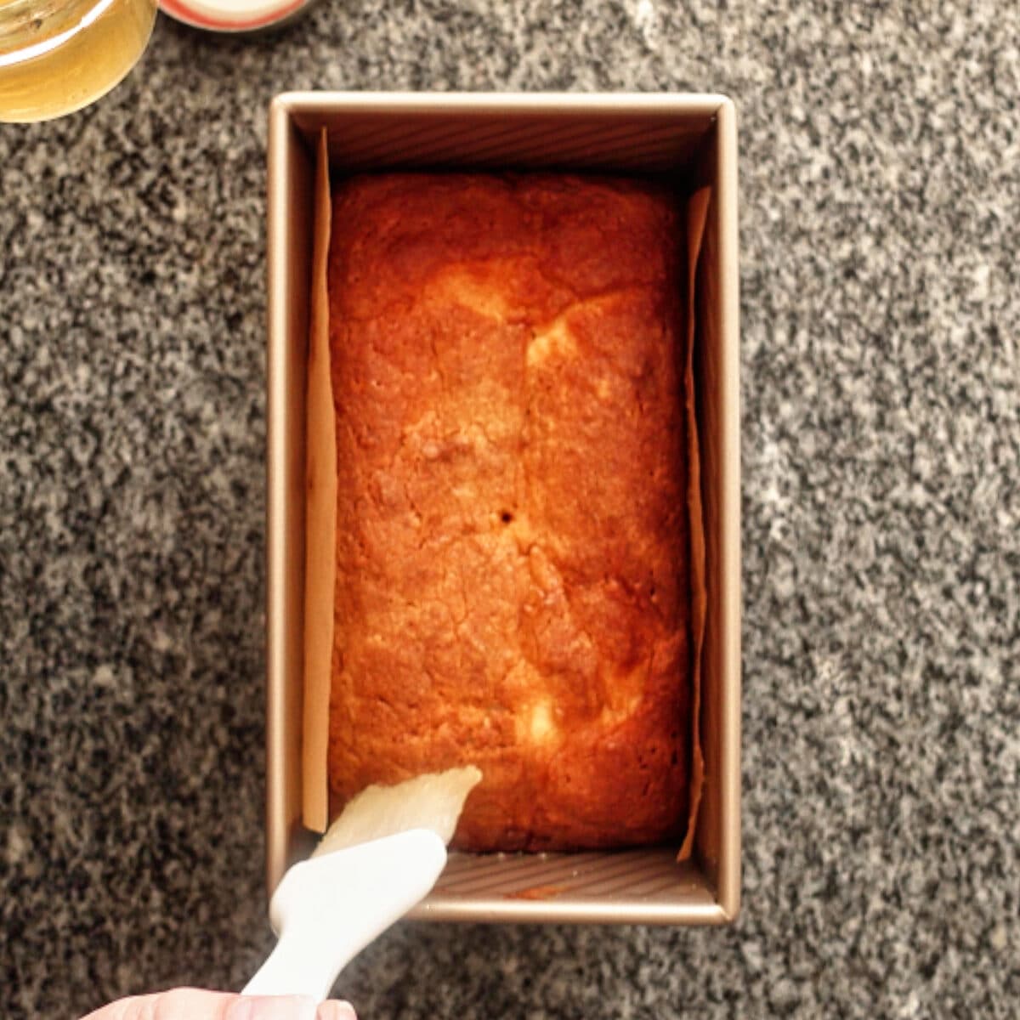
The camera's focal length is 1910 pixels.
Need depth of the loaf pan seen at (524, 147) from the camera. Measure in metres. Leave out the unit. 0.604
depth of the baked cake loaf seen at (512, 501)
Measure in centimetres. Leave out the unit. 59.9
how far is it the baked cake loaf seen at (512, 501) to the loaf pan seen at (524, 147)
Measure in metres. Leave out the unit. 0.112
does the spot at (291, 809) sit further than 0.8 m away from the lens no
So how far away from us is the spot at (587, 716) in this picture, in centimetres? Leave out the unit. 59.9
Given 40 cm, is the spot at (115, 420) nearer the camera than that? no
